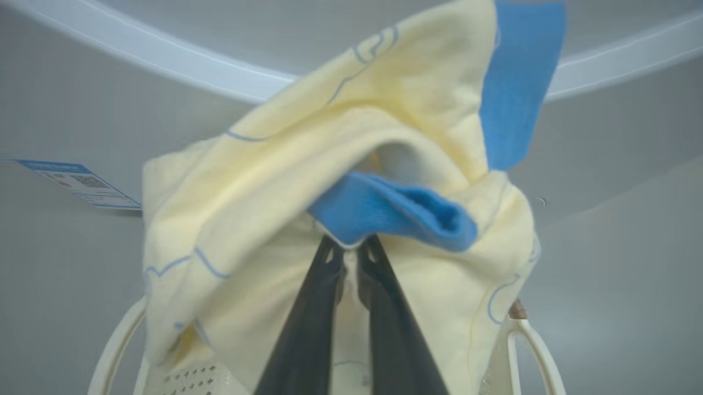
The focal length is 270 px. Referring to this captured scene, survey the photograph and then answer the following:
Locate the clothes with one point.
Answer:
(263, 181)

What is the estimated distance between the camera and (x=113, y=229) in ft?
1.07

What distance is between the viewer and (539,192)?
238mm

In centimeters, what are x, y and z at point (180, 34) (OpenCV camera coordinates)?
(-8.8, -8.2, 13.8)

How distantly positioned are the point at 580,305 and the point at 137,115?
1.807ft

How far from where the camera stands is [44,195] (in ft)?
1.09

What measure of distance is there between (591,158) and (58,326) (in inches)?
20.43

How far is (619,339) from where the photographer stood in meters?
0.36

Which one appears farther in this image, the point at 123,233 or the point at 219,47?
the point at 123,233

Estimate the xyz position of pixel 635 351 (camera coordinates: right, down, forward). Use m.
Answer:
(0.400, 0.226, 0.353)

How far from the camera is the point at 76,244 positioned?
0.31 meters

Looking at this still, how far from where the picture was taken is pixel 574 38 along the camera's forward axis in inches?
5.18

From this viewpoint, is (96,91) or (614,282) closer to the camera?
(96,91)

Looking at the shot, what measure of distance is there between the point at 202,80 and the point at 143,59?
0.03 metres

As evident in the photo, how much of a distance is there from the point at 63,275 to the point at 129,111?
0.27 m

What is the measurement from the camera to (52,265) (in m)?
0.30

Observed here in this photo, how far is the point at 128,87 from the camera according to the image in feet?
0.49

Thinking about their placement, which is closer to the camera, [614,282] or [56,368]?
[56,368]
